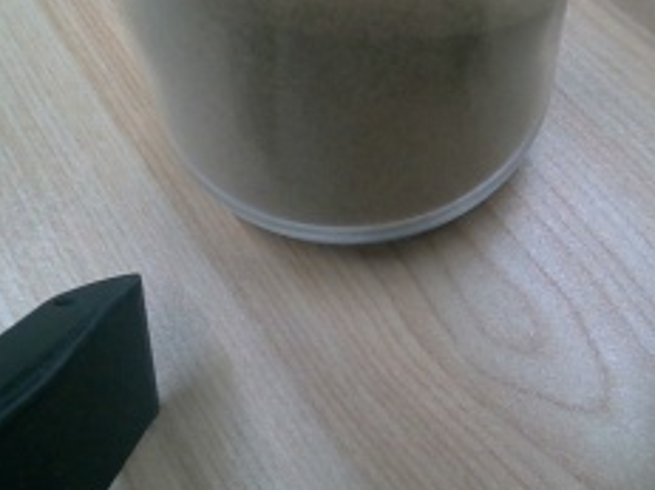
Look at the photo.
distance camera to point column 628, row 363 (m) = 0.122
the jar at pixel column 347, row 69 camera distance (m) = 0.097
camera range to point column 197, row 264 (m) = 0.146
